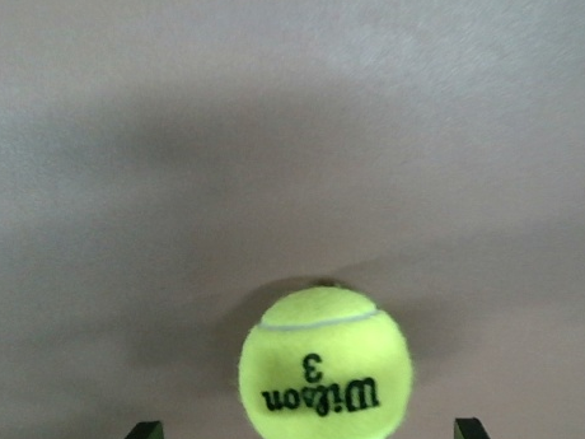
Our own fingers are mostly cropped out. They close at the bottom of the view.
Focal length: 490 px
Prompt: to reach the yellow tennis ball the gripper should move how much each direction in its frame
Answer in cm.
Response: 0.5cm right, 1.7cm up, 0.9cm forward

